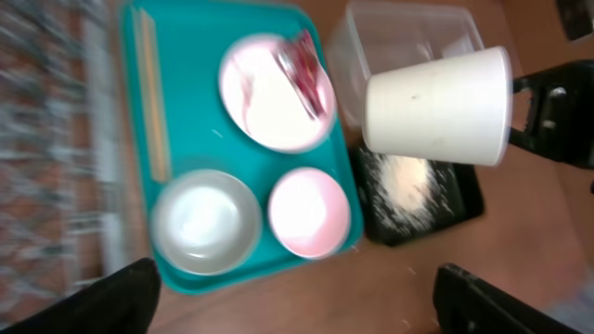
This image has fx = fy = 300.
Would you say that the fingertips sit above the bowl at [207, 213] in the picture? No.
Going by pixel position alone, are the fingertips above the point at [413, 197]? No.
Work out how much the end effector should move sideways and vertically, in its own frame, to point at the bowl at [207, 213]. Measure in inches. To line the gripper up with the bowl at [207, 213] in its own frame, it should move 4.5 inches to the left and 5.9 inches down.
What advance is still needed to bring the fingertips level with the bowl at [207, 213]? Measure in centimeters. Estimated 24.9 centimeters.
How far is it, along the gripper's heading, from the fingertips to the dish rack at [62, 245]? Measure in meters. Around 0.175 meters to go.
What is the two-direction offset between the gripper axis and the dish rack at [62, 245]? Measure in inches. The alignment correction needed for the dish rack at [62, 245] in the end effector's frame is 9.7 inches to the left and 5.5 inches down.
